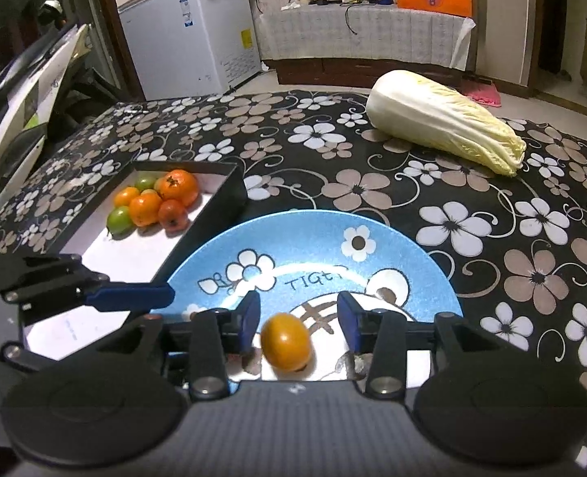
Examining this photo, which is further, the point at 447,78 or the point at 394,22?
the point at 447,78

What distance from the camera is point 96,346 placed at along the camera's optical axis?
6.4 cm

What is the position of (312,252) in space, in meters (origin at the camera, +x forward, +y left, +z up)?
(0.236, -0.015, -0.011)

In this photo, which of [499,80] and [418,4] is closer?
[418,4]

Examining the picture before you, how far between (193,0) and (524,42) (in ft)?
6.687

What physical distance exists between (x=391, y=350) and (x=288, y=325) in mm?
105

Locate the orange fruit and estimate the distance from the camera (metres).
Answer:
(285, 341), 0.165 metres

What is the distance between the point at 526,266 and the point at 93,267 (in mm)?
424

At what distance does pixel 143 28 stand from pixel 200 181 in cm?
204.6

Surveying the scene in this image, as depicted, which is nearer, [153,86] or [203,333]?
[203,333]

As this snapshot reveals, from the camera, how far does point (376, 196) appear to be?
0.945 feet

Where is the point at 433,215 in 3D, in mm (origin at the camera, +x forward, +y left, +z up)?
(261, -130, 21)

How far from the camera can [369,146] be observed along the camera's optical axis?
0.351m

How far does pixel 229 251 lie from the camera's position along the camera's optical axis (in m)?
0.234

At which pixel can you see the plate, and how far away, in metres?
(314, 234), 0.236 metres

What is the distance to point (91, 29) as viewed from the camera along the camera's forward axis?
1.489 metres

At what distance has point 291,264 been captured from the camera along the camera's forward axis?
0.777 feet

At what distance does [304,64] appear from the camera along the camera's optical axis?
5.348 ft

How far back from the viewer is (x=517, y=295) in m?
0.189
